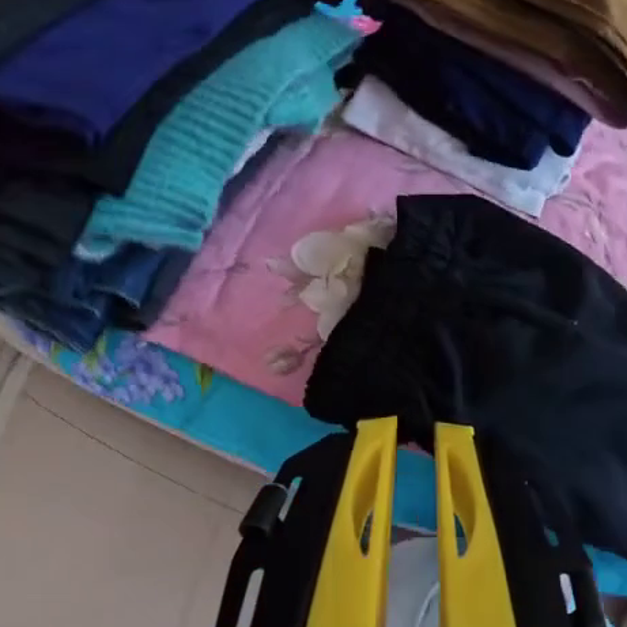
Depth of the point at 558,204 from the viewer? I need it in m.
0.381 m from the camera.
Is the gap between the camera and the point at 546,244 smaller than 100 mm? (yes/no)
no
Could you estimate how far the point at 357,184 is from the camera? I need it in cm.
The point at 357,184 sits about 35.3 cm away.
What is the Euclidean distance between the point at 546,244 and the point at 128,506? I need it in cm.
Roughly 85.5 cm.
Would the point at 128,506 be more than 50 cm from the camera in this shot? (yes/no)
yes
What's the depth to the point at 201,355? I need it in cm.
Roughly 28.7 cm from the viewpoint.
